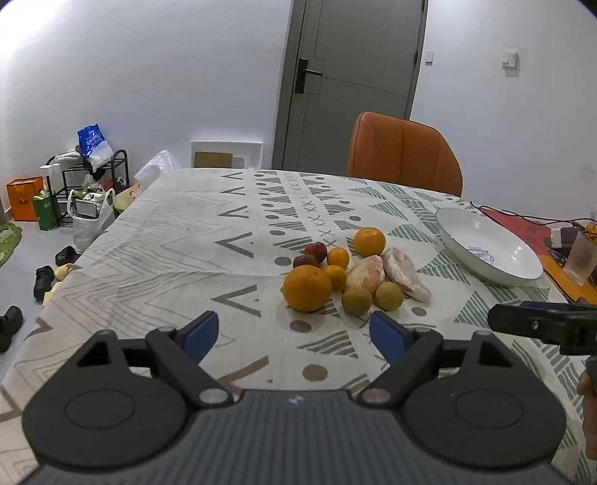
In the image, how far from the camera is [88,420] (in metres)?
0.040

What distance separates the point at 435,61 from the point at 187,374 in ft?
6.217

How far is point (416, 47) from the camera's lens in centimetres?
135.4

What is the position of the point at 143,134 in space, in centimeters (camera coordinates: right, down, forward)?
(-97.2, -73.1, 147.1)

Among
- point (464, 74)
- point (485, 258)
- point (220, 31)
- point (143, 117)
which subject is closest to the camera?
point (485, 258)

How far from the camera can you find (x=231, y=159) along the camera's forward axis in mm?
1624

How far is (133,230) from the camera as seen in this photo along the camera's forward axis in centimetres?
30.2

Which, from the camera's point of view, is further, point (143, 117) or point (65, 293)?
point (143, 117)

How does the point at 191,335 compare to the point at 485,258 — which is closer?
the point at 191,335

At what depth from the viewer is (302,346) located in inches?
8.00

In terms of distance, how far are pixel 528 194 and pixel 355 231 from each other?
94.5cm

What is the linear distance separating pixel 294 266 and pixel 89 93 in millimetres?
1948

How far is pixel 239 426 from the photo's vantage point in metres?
0.049

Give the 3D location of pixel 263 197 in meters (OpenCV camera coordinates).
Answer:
(-0.050, -0.081, 0.431)

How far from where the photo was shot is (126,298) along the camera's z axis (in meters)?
0.211

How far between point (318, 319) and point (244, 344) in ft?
0.220

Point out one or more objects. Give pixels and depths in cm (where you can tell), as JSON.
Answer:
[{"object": "rack", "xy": [75, 179], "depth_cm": 143.8}, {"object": "empty white bowl", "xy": [485, 251], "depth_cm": 38.3}, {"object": "orange chair", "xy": [403, 155], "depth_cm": 84.6}, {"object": "clear glass", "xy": [580, 257]}]

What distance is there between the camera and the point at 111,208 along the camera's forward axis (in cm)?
132.7
